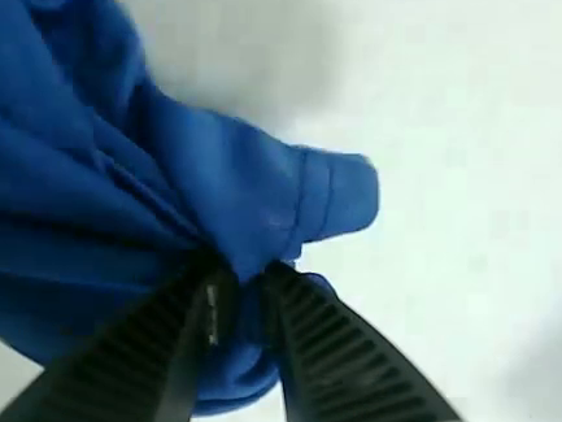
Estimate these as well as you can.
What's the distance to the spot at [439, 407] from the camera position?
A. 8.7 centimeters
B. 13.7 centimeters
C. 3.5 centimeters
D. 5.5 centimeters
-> A
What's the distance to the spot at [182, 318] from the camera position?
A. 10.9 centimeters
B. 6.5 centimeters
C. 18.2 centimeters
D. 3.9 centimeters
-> A
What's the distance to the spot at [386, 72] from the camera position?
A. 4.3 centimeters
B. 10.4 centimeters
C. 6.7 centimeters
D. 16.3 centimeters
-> D
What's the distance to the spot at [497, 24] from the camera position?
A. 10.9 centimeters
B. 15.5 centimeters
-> B
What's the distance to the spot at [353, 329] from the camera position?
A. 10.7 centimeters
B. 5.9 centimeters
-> A
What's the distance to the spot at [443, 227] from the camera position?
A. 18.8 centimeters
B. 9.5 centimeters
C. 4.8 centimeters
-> A
